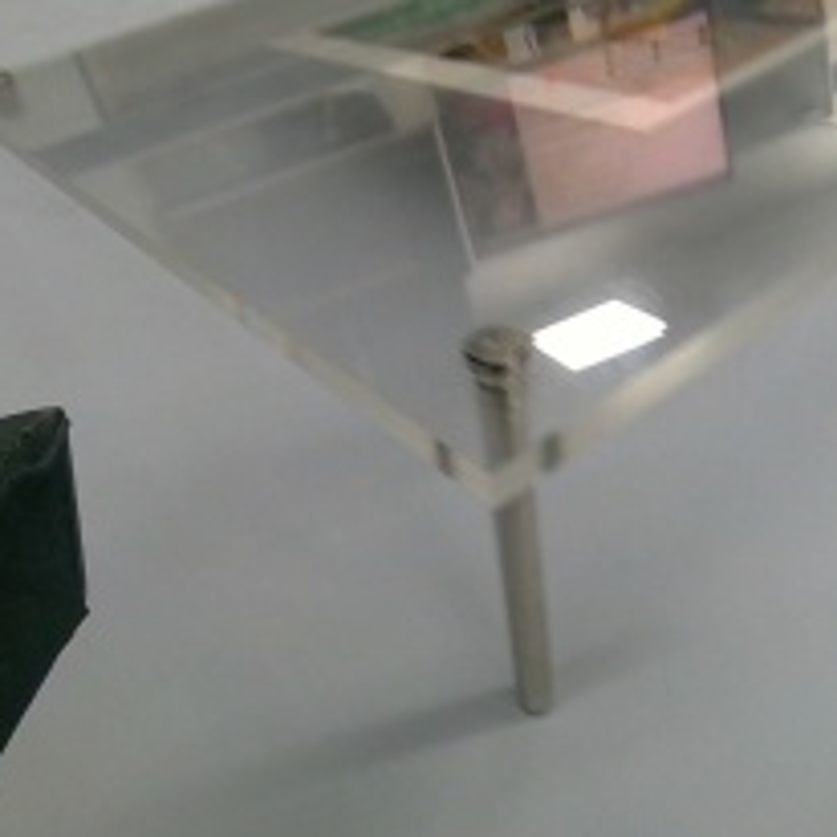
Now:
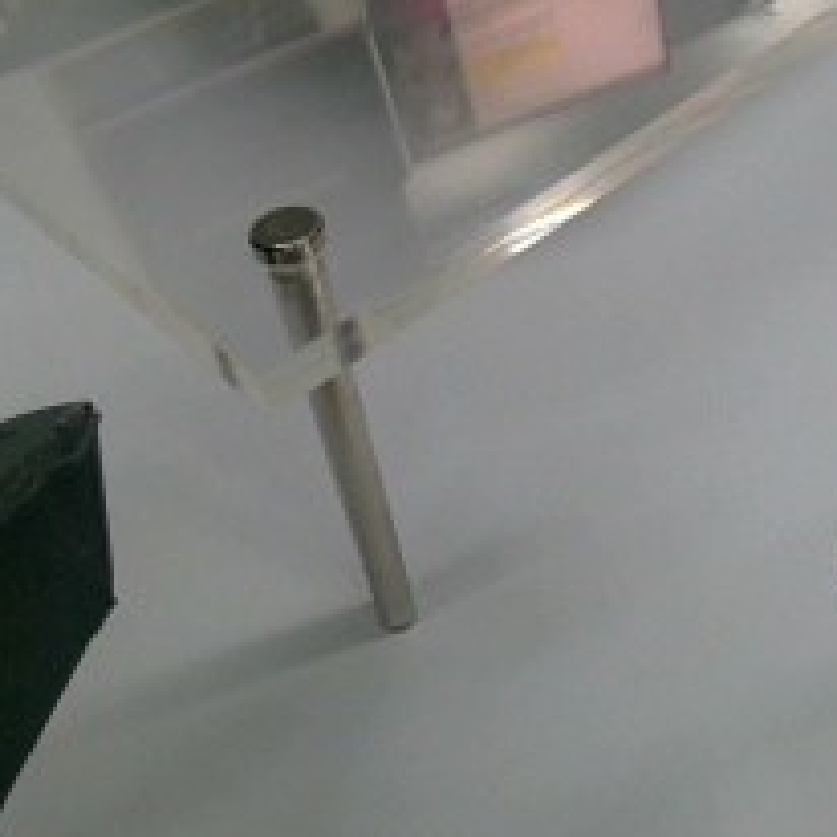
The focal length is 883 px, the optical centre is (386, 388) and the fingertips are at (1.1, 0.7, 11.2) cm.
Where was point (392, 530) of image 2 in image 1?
[543, 620]
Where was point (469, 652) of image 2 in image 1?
[606, 740]
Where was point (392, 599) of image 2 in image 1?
[533, 684]
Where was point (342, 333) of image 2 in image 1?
[546, 441]
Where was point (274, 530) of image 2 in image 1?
[420, 612]
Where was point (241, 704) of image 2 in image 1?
[391, 778]
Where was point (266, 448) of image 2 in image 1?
[410, 533]
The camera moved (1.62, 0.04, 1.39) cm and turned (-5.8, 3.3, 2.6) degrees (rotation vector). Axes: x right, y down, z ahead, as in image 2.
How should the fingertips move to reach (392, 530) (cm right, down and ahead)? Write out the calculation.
Match in image 1: (543, 620)
Lens distortion: small
Corrected for the turn = (543, 620) rotated by (5.8, -3.3, -2.6) degrees = (496, 519)
Shift in x = 496 − 392 = 104 px
Pixels from centre = 496 − 386 = 110 px
Depth = (focal length × move right − pixels from centre × move ahead) / shift = (883 × 1.62 − 110 × 1.39) / 104 = (1430.46 − 152.9) / 104 = 1277.56 / 104 = 12.3 cm
Right of the camera = (x − centre x) × depth / focal length = (392 − 386) × 12.3 / 883 = 0.1 cm
Down from the camera = (y − centre y) × depth / focal length = (530 − 388) × 12.3 / 883 = 2.0 cm
Offset = (right, down, depth) − fingertips = (0.1, 2.0, 12.3) − (1.1, 0.7, 11.2) = (-1.0, 1.3, 1.1) cm
Between the fingers? maybe
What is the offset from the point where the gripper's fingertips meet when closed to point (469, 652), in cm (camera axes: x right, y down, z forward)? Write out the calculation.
Match in image 1: (606, 740)
Lens distortion: small
Corrected for the turn = (606, 740) rotated by (5.8, -3.3, -2.6) degrees = (559, 628)
Shift in x = 559 − 469 = 90 px
Pixels from centre = 559 − 386 = 173 px
Depth = (focal length × move right − pixels from centre × move ahead) / shift = (883 × 1.62 − 173 × 1.39) / 90 = (1430.46 − 240.47) / 90 = 1189.99 / 90 = 13.2 cm
Right of the camera = (x − centre x) × depth / focal length = (469 − 386) × 13.2 / 883 = 1.2 cm
Down from the camera = (y − centre y) × depth / focal length = (652 − 388) × 13.2 / 883 = 3.9 cm
Offset = (right, down, depth) − fingertips = (1.2, 3.9, 13.2) − (1.1, 0.7, 11.2) = (0.1, 3.2, 2.0) cm
Between the fingers? no
